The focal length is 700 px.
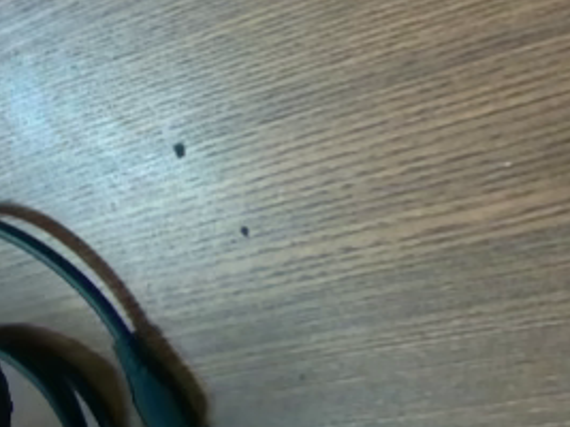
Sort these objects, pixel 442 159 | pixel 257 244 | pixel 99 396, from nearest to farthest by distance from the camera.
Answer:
1. pixel 442 159
2. pixel 257 244
3. pixel 99 396

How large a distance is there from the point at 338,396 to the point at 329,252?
0.047m

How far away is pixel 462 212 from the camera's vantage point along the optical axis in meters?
0.202

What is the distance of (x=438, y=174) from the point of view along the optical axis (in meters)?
0.203

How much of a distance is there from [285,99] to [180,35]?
0.041 m

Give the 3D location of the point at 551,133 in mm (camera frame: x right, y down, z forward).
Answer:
(76, -23, 190)

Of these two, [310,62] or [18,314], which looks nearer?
[310,62]

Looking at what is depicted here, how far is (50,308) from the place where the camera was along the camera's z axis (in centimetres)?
25.9

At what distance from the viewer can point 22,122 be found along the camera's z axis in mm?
248

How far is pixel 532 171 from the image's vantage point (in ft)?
0.635

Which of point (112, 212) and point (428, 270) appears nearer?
point (428, 270)

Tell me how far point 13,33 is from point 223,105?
0.268 feet

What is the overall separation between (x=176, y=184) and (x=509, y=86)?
11.1 cm

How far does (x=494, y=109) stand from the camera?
0.194 m

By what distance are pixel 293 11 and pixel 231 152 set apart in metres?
0.049

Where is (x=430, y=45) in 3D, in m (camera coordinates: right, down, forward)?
(0.043, -0.049, 0.196)

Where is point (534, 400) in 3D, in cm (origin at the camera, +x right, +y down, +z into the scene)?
(7.5, 5.6, 20.6)

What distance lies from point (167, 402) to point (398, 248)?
3.79 inches

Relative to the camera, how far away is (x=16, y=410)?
27.2cm

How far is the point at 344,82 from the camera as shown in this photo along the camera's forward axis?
0.679 ft

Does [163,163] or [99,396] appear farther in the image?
[99,396]

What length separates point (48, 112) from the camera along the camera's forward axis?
24.4cm

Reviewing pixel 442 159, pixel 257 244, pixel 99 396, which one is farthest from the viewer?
pixel 99 396
